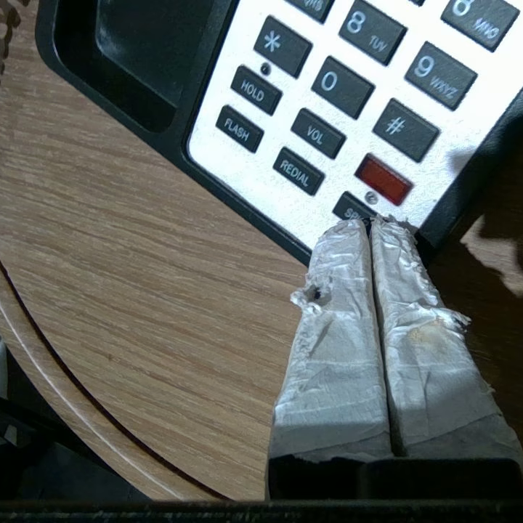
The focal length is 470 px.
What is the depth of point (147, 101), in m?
0.146
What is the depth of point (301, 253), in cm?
13.5
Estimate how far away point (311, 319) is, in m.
0.091
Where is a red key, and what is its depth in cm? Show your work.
Location: (383, 179)
Endpoints: (361, 163), (405, 196)
Size in the image = √((405 − 361)² + (196 − 163)²) = 55 px
Physical size ≈ 1.4 cm
Depth = focal length × physical size / size in the image = 470 × 1.4 / 55 = 12.0 cm
